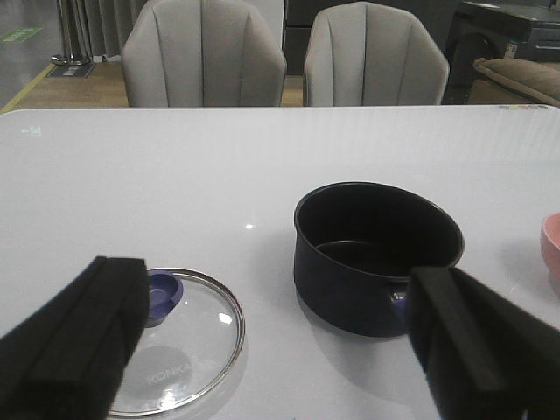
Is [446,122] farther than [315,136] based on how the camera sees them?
Yes

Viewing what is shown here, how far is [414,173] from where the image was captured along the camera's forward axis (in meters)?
0.729

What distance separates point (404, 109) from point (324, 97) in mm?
397

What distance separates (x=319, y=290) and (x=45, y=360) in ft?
1.173

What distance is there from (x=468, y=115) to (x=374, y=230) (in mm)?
603

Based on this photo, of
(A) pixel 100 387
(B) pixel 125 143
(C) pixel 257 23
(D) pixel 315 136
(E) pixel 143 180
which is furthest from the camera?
(C) pixel 257 23

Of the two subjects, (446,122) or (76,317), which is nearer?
(76,317)

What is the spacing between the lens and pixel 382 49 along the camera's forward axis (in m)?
1.393

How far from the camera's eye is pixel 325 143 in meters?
0.811

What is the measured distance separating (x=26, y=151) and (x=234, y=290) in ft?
1.531

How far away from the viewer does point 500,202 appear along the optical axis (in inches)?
26.16

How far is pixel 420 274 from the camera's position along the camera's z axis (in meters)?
0.102

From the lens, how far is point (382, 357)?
400mm

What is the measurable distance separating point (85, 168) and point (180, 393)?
433 millimetres

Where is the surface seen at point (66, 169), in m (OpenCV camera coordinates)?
(-0.330, -0.033, 0.666)

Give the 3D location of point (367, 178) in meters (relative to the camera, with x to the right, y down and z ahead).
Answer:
(0.141, -0.019, 0.703)

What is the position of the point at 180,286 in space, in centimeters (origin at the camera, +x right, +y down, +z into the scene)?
(-9.2, 8.8, 39.5)

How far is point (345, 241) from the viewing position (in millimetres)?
539

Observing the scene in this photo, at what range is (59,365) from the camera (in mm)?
70

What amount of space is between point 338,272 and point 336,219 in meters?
0.148

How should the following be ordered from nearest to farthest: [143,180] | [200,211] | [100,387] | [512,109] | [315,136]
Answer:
1. [100,387]
2. [200,211]
3. [143,180]
4. [315,136]
5. [512,109]

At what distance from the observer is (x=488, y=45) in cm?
201.9

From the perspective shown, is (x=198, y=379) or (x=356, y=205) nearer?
(x=198, y=379)
